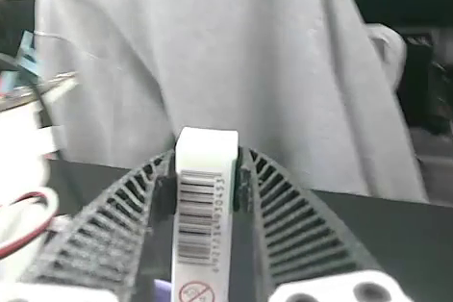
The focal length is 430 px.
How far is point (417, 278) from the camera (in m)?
0.405
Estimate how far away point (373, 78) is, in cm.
68.8
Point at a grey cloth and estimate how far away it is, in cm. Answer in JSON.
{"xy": [246, 52], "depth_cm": 71.3}
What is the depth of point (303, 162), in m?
0.726
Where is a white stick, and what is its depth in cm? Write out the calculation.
Pixel: (206, 215)
Edge pixels: (174, 223), (231, 227)
Apparent span = sqrt((231 - 174)^2 + (227 - 223)^2) = 57 px
Real span ≈ 1.7 cm
Distance from the camera = focal length * real span / apparent span = 430 * 1.7 / 57 = 12.8 cm
